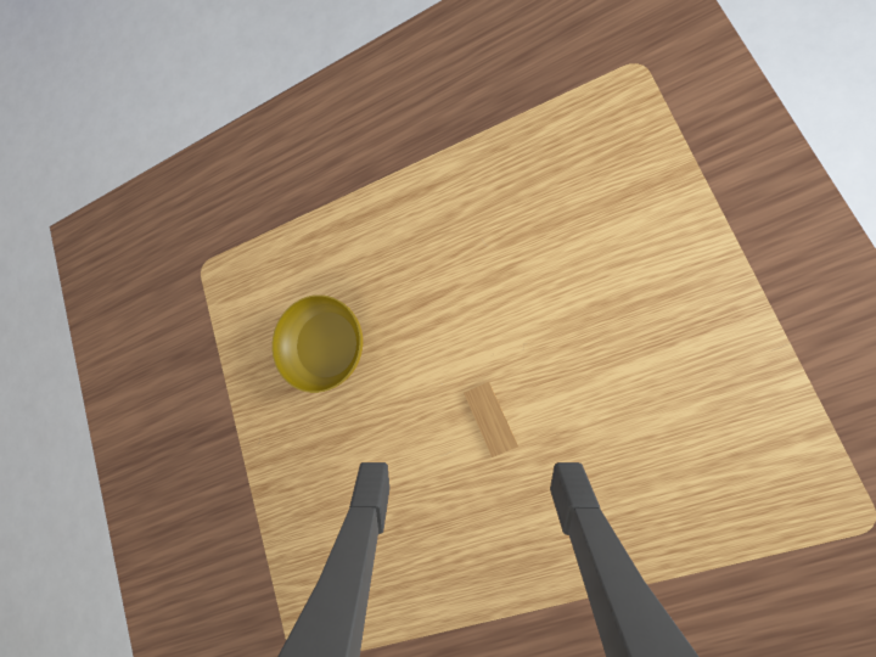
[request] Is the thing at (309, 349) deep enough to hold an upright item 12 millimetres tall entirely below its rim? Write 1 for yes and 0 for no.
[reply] 1
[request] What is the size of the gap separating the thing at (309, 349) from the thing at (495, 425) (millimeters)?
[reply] 100 millimetres.
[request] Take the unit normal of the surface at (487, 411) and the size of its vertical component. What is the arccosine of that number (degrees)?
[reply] 0°.
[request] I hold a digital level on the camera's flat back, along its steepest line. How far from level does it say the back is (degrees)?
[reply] 14°.
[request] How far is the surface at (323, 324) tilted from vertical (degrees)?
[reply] 90°.
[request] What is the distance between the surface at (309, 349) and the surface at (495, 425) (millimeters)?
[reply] 195 millimetres.
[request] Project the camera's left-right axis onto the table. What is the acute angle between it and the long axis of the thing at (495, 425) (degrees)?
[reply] 66°.
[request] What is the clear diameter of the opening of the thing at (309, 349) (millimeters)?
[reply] 89 millimetres.
